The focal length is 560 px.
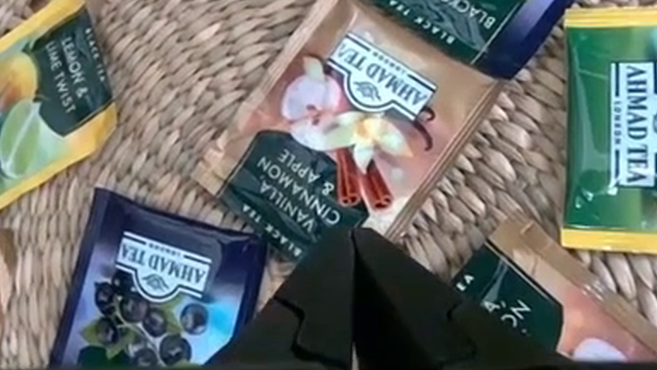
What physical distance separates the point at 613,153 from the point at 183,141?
0.124 meters

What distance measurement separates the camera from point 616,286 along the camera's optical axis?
14.2cm

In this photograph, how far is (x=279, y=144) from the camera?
165 millimetres

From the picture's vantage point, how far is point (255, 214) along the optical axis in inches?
6.56

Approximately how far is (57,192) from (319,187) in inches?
3.68

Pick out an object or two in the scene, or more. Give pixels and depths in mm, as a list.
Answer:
- woven tray (175, 84): 182 mm
- glossy flat square sachets (372, 101): 161 mm

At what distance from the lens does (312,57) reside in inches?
6.63

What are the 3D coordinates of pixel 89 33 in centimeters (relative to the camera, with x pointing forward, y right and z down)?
(18.6, -8.3, -5.2)

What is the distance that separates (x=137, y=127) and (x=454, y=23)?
10.6 centimetres

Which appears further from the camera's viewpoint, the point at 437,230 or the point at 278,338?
the point at 437,230

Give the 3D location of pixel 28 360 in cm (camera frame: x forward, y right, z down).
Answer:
(18.1, -9.9, 5.8)

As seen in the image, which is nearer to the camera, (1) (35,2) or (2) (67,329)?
(2) (67,329)

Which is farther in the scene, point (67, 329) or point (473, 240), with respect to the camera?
point (67, 329)

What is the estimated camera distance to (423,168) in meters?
0.156

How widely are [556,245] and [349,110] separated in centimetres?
6.6

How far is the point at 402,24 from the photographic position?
0.163 m

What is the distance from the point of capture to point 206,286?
163 mm

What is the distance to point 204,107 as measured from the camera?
0.179 m
